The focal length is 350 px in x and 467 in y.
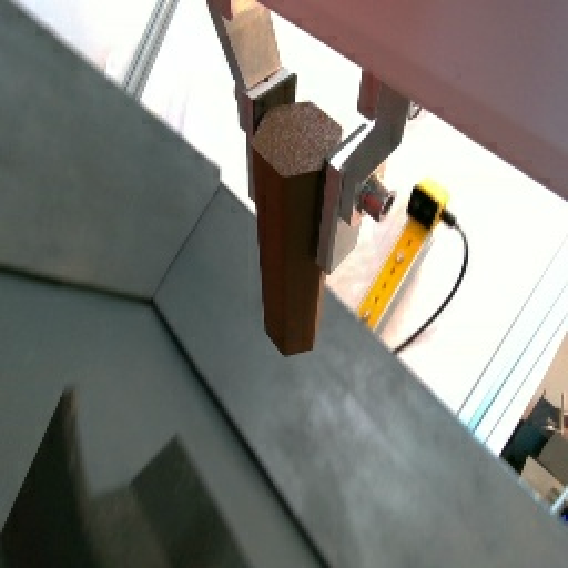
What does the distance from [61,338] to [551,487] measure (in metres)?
2.449

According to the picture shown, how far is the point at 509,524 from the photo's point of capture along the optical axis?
1.128ft

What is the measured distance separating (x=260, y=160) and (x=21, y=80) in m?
0.361

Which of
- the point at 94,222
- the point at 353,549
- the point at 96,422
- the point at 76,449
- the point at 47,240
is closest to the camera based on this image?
the point at 76,449

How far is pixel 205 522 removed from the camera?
0.231m

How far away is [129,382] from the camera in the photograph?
33.5 centimetres

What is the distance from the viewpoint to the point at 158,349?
0.412m

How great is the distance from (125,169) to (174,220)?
0.296 feet

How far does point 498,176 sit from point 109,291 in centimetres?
55.2

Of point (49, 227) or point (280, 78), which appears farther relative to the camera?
point (49, 227)

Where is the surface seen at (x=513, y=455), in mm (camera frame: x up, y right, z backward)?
(-1261, 2342, -3408)

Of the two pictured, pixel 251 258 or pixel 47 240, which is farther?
pixel 251 258

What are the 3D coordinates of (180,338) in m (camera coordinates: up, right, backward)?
(-0.049, -0.121, -0.437)

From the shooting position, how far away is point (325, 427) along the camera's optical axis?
0.386 m

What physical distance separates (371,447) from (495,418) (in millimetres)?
183

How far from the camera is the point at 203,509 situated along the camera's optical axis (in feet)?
0.771

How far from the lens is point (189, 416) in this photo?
14.11 inches

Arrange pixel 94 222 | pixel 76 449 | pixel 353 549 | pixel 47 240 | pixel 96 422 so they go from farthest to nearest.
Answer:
pixel 94 222 > pixel 47 240 > pixel 353 549 > pixel 96 422 > pixel 76 449

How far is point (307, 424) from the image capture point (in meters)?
0.386

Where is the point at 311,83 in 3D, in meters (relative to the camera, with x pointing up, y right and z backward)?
(0.294, 0.066, -0.667)

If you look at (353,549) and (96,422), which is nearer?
(96,422)

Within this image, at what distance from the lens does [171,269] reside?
1.643 ft

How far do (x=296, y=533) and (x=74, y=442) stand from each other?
241 mm
